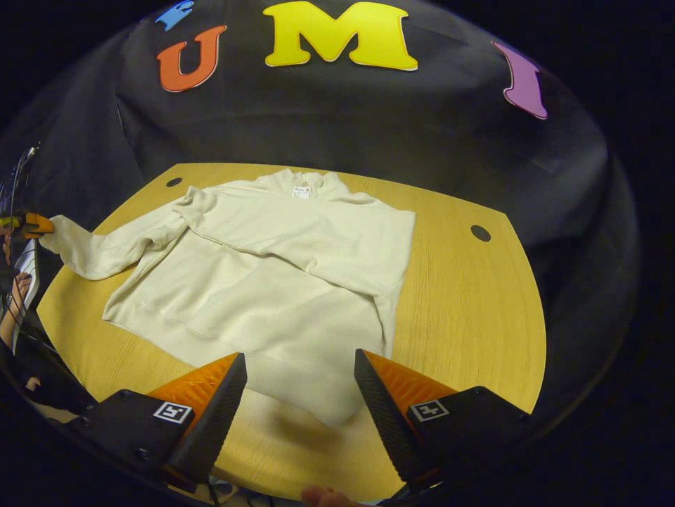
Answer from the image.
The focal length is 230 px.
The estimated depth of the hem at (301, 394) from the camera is 0.21 m.
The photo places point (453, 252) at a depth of 0.41 m.
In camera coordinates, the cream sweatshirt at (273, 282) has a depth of 0.31 m.
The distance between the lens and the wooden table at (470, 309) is 0.32 m.
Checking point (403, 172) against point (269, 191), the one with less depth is point (269, 191).
